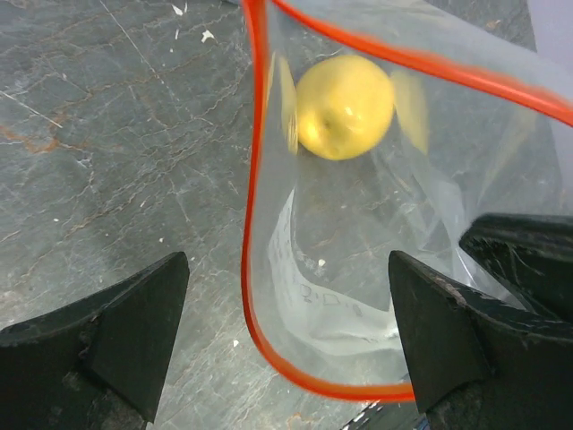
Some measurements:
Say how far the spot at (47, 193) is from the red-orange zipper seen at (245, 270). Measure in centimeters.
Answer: 14.0
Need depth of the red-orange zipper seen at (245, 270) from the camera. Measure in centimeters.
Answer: 27.1
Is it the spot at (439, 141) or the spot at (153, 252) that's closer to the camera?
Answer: spot at (153, 252)
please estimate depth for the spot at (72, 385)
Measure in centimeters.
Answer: 7.0
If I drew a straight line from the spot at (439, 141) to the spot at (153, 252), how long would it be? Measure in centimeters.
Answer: 32.0
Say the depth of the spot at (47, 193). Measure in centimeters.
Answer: 20.8
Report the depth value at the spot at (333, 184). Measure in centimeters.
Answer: 31.5
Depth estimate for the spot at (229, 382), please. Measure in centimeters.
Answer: 26.2
